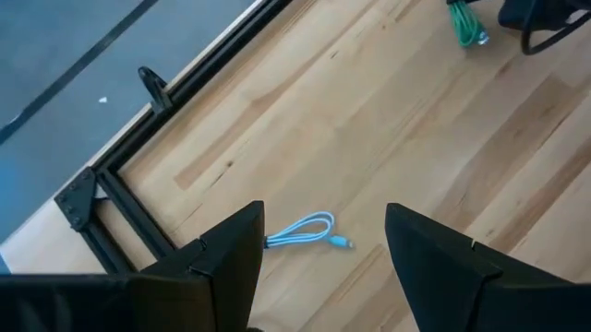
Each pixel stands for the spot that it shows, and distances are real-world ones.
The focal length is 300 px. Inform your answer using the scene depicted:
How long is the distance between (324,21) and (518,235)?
0.351 metres

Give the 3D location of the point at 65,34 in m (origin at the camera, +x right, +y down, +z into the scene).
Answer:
(-1.344, -0.775, 1.709)

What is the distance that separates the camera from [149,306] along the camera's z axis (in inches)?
1.55

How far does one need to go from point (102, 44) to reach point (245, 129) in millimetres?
1727

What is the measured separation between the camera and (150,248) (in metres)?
0.349

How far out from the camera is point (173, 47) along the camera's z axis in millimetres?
1530

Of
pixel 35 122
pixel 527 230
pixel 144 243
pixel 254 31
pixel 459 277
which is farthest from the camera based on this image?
pixel 35 122

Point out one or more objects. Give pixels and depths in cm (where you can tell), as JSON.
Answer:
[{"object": "table", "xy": [388, 120], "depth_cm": 36.4}, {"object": "small blue cable", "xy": [305, 230]}]

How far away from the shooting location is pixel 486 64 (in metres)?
0.363

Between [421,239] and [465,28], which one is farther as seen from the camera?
[465,28]

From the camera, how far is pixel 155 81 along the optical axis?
1.315ft

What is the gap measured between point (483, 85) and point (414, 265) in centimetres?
35.7

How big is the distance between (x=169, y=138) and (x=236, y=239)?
14.47 inches

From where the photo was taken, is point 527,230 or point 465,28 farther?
point 465,28

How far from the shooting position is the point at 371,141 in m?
0.361

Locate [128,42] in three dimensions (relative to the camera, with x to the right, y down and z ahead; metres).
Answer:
(-0.910, -0.679, 1.597)

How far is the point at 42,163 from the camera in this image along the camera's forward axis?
148.8cm

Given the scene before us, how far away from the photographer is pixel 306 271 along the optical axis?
0.334m
